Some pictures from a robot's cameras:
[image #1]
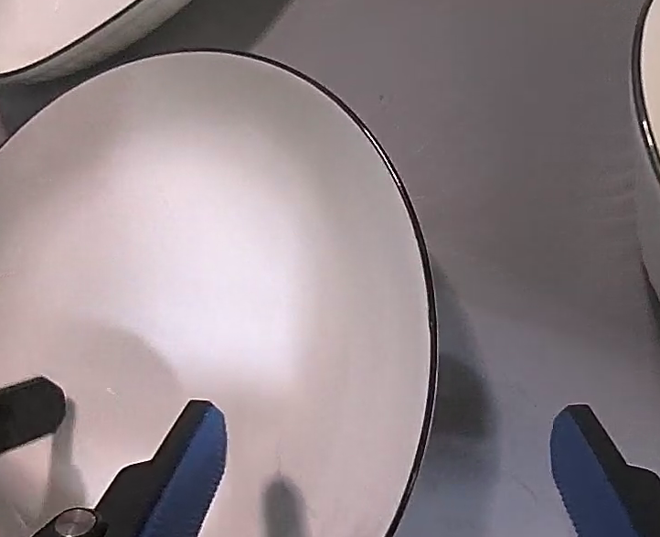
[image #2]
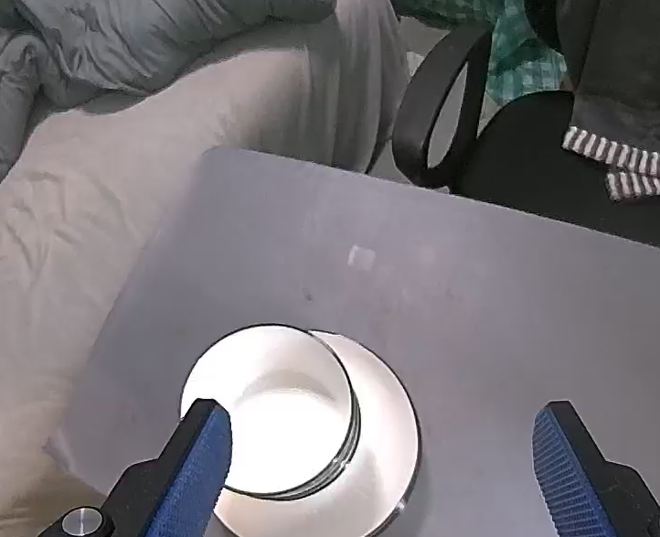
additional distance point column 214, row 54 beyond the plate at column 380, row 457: 69.7cm
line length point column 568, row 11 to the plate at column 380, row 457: 68.9cm
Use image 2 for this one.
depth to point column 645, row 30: 67.9cm
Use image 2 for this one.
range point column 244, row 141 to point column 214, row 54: 22.7cm
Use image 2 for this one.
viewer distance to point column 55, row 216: 98.1cm
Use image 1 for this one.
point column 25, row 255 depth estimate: 16.6cm
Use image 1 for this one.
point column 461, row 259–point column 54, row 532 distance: 11.5cm
